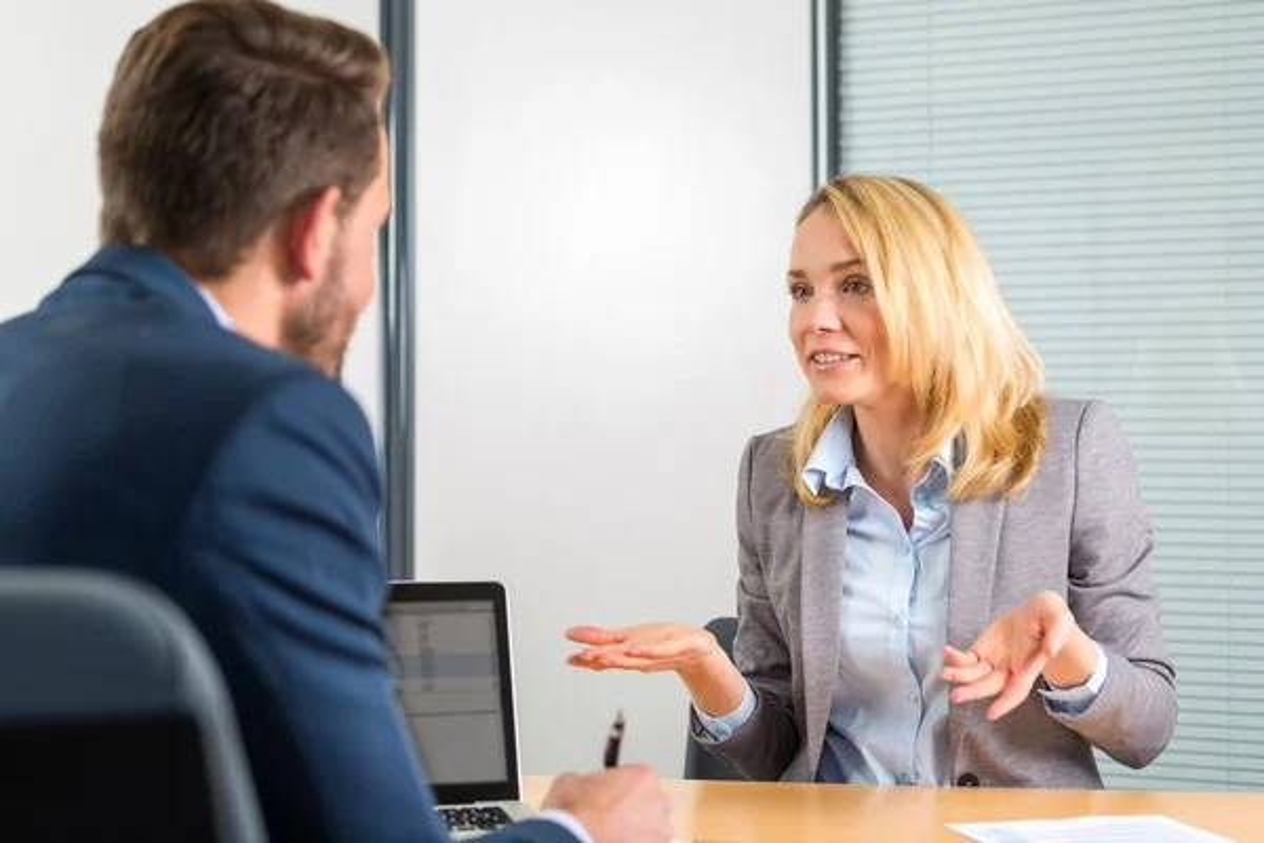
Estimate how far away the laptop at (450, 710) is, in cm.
243.6
